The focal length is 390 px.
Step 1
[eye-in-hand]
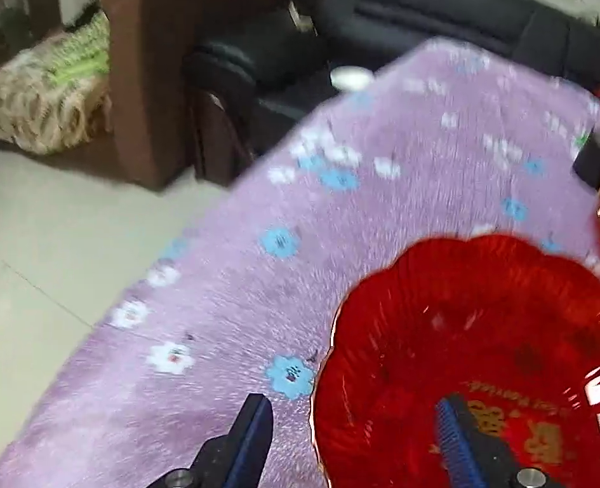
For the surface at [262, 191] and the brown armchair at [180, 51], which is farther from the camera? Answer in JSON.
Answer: {"value": "brown armchair at [180, 51]"}
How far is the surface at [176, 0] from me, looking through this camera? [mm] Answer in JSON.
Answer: {"value_mm": 974}
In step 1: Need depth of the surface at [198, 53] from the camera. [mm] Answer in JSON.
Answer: {"value_mm": 1148}
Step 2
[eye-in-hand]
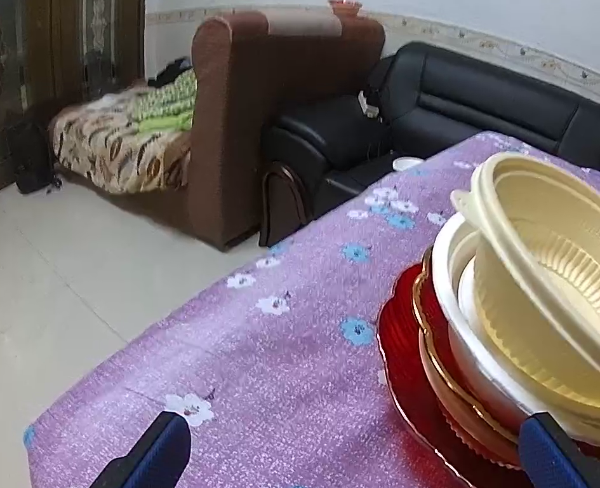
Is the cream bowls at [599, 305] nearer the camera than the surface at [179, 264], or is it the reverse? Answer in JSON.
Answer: {"value": "cream bowls at [599, 305]"}
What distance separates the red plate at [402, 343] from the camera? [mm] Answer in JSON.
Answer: {"value_mm": 185}
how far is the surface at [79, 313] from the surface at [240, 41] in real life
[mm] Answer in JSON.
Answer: {"value_mm": 1107}
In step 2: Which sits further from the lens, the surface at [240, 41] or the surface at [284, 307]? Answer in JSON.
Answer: {"value": "surface at [240, 41]"}
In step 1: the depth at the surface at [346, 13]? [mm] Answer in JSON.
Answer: {"value_mm": 1308}
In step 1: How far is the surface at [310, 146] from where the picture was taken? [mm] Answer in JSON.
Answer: {"value_mm": 299}
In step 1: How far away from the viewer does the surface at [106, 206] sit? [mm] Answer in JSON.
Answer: {"value_mm": 1394}
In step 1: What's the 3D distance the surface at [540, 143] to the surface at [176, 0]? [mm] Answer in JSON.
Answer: {"value_mm": 1086}
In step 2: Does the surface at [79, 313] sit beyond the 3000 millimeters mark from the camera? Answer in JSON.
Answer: {"value": false}
